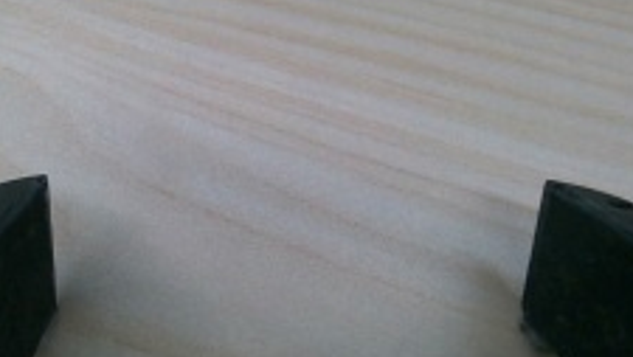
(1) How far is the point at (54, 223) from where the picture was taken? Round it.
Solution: About 4 inches
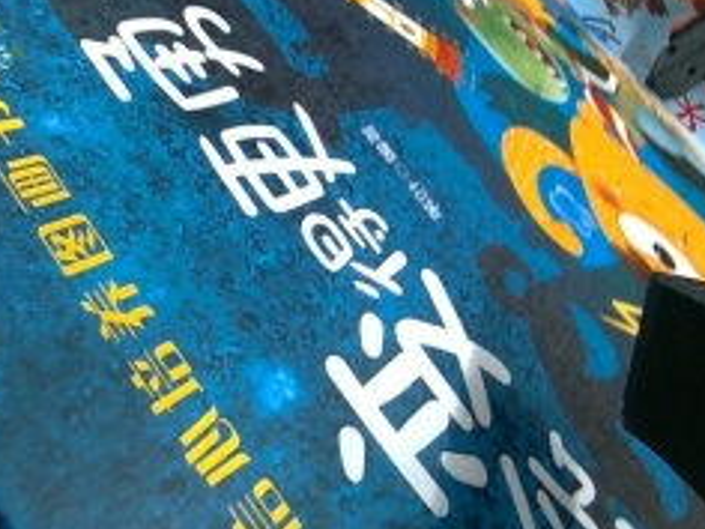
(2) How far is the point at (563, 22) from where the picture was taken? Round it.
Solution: About 11 inches
